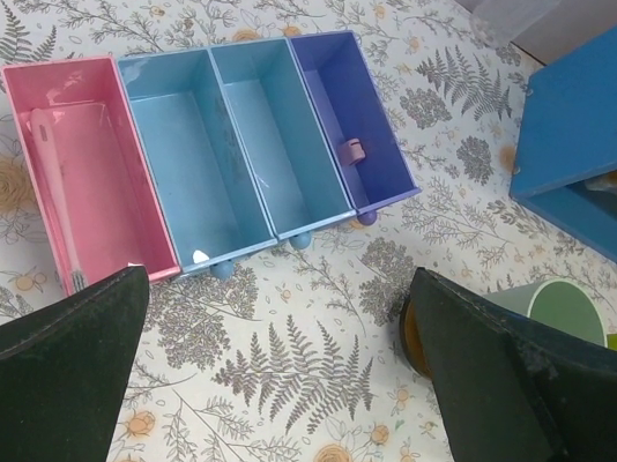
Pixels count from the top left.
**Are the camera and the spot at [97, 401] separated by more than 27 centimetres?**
no

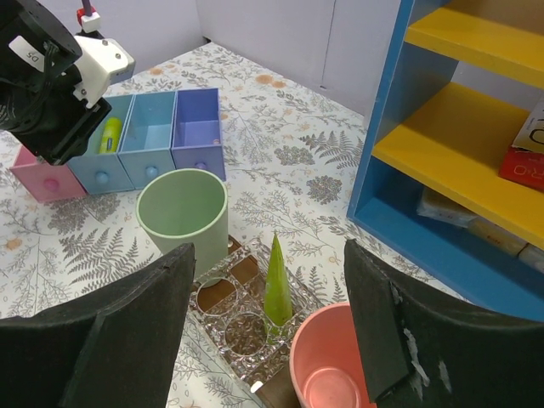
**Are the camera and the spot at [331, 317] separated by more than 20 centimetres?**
yes

